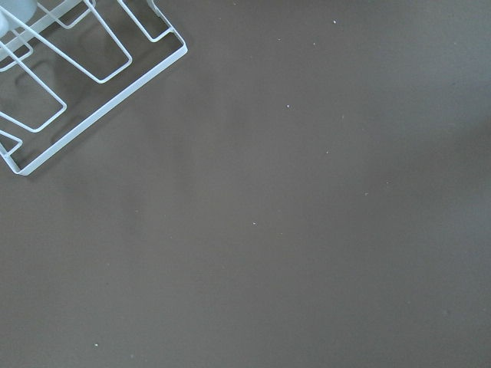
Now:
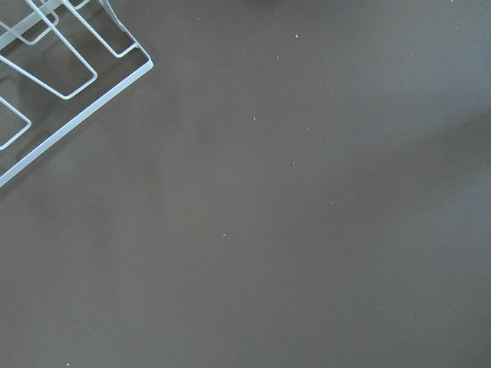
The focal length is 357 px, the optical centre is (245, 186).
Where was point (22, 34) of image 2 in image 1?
[60, 18]
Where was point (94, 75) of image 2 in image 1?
[129, 59]
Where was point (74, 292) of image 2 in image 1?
[104, 274]
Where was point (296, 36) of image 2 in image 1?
[334, 22]
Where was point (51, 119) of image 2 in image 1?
[86, 102]
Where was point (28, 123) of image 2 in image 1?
[63, 105]
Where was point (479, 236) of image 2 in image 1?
out of view
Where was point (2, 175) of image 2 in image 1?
[37, 157]
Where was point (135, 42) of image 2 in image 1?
[170, 27]
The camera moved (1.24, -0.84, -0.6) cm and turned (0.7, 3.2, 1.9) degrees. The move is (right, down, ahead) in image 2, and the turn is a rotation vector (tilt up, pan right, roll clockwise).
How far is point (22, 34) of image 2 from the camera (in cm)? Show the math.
Match in image 1: (60, 18)
Lens distortion: small
With the camera's turn undone = (60, 18) rotated by (-0.7, -3.2, -1.9) degrees = (29, 25)
Disparity in y = 25 - 34 = -9 px, too small to triangulate
Estimated depth: about 40.1 cm
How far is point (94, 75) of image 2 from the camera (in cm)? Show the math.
Match in image 1: (129, 59)
Lens distortion: small
With the camera's turn undone = (129, 59) rotated by (-0.7, -3.2, -1.9) degrees = (103, 66)
Disparity in x = 103 - 94 = 9 px, too small to triangulate
Estimated depth: about 39.5 cm
